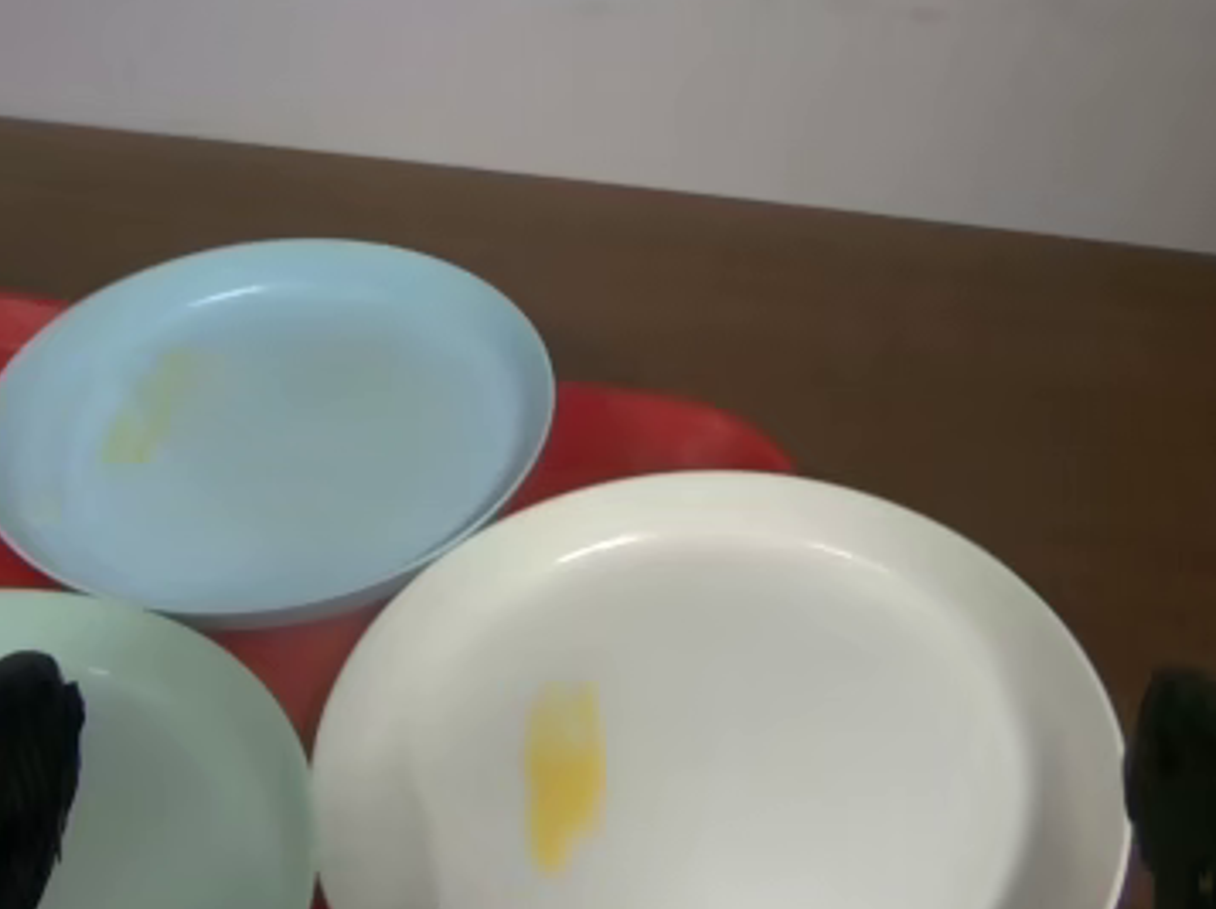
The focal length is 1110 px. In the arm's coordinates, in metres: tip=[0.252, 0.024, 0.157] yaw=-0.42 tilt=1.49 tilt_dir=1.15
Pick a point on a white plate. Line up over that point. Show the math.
White plate: at (716, 706)
Spot straight below the gripper: below the picture
Gap right in the picture: about 0.039 m
Gap up in the picture: about 0.135 m
Picture right, in the arm's axes = (cos(yaw), sin(yaw)) = (cos(-0.42), sin(-0.42)) = (0.913, -0.408)
Picture up, in the arm's axes = (-sin(yaw), cos(yaw)) = (0.408, 0.913)
Move = gap right * picture right + gap up * picture up = 0.039 * (0.913, -0.408) + 0.135 * (0.408, 0.913) = (0.091, 0.107) m
Target = tip + move = (0.252, 0.024) + (0.091, 0.107) = (0.343, 0.131) m
Length of the move = sqrt(0.091^2 + 0.107^2) = 0.140 m
Lined up already (within 0.02 m)? 0.140 >= 0.02, so no
